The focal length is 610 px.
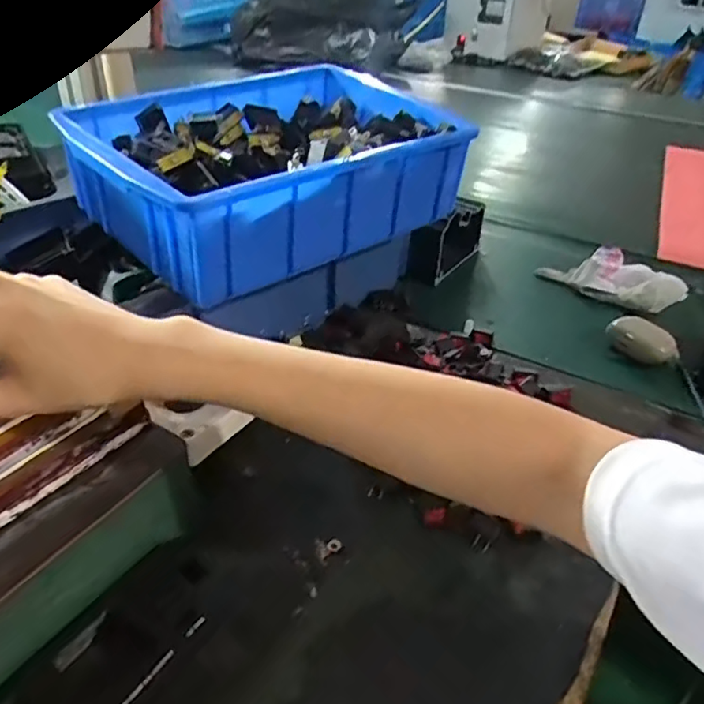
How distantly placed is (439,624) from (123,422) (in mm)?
213

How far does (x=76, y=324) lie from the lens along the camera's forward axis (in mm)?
284

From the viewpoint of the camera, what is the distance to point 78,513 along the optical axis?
32.4 centimetres

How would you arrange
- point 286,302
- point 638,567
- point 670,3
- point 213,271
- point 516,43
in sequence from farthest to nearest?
point 670,3
point 516,43
point 286,302
point 213,271
point 638,567

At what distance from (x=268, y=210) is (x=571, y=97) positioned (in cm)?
174.2

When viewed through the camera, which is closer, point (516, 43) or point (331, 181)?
point (331, 181)

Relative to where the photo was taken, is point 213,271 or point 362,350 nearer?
point 213,271

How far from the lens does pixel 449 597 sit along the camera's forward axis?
1.182ft

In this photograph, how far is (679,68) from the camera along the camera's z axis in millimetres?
1411

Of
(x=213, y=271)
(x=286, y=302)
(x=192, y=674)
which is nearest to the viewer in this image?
(x=192, y=674)

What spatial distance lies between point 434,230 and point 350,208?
0.198 metres

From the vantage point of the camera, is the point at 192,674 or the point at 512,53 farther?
the point at 512,53

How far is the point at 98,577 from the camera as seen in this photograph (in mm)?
338

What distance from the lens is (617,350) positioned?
1.860ft

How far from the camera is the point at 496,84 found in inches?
61.69

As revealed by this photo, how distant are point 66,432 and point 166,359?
8.7 cm

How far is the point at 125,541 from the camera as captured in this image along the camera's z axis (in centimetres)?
35.4

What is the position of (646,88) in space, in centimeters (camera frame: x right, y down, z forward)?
(74.8, -66.8, 155.9)

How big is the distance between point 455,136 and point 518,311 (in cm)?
20.5

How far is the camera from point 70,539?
1.033 ft

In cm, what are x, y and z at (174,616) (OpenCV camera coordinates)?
(-9.5, 14.0, 32.7)

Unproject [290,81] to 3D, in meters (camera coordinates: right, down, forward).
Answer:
(-0.060, -0.260, 0.592)

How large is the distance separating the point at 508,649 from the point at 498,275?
43.8cm
